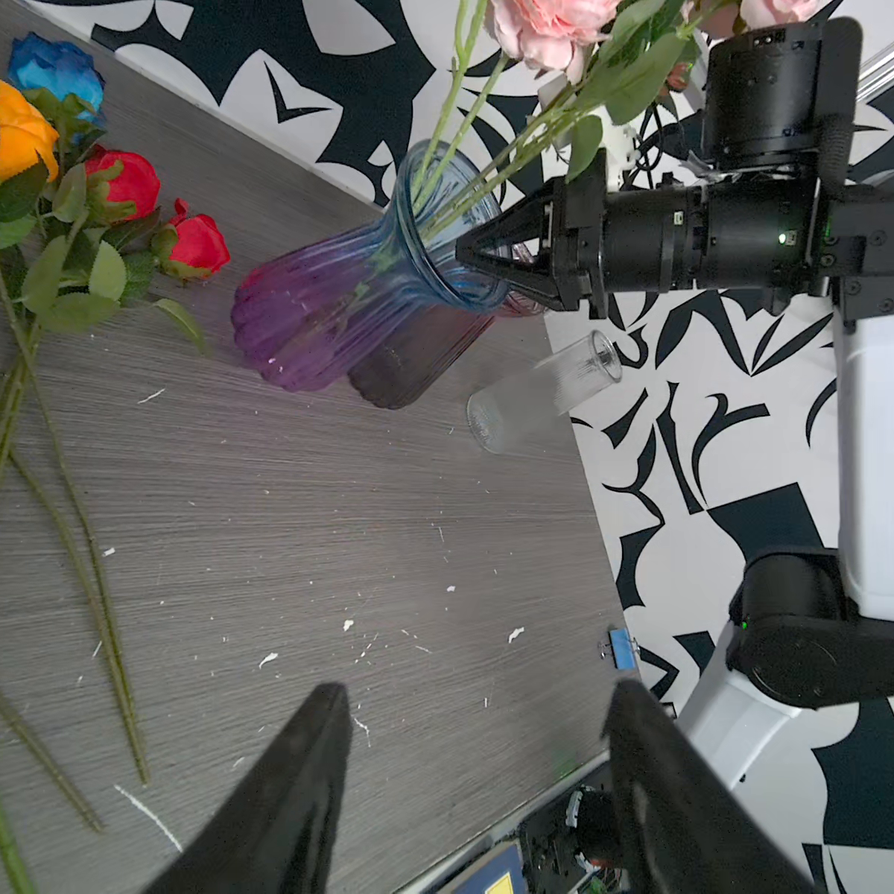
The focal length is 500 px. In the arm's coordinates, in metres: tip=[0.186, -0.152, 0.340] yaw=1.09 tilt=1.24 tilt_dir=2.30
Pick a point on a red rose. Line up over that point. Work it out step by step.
Red rose: pixel (190, 246)
Where the gripper would land: (57, 777)
Gap right in the picture ≈ -0.056 m, ignoring height (the point only appears right of the landing spot because of the viewpoint)
Gap up in the picture ≈ 0.350 m
Picture right, in the arm's axes = (cos(yaw), sin(yaw)) = (cos(1.09), sin(1.09)) = (0.462, 0.887)
Picture up, in the arm's axes = (-sin(yaw), cos(yaw)) = (-0.887, 0.462)
Move = gap right × picture right + gap up × picture up = -0.056 × (0.462, 0.887) + 0.350 × (-0.887, 0.462) = (-0.336, 0.112) m
New position = tip + move = (0.186, -0.152) + (-0.336, 0.112) = (-0.150, -0.040) m
Distance to move = √((-0.336)² + 0.112²) = 0.354 m
Lined up already (within 0.02 m)? 0.354 ≥ 0.02, so no
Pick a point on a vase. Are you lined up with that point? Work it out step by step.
Vase: pixel (319, 305)
Where the gripper would land: (57, 777)
Gap right in the picture ≈ 0.026 m
Gap up in the picture ≈ 0.273 m
Picture right, in the arm's axes = (cos(yaw), sin(yaw)) = (cos(1.09), sin(1.09)) = (0.462, 0.887)
Picture up, in the arm's axes = (-sin(yaw), cos(yaw)) = (-0.887, 0.462)
Move = gap right × picture right + gap up × picture up = 0.026 × (0.462, 0.887) + 0.273 × (-0.887, 0.462) = (-0.230, 0.149) m
New position = tip + move = (0.186, -0.152) + (-0.230, 0.149) = (-0.044, -0.003) m
Distance to move = √((-0.230)² + 0.149²) = 0.274 m
Lined up (within 0.02 m)? 0.274 ≥ 0.02, so no
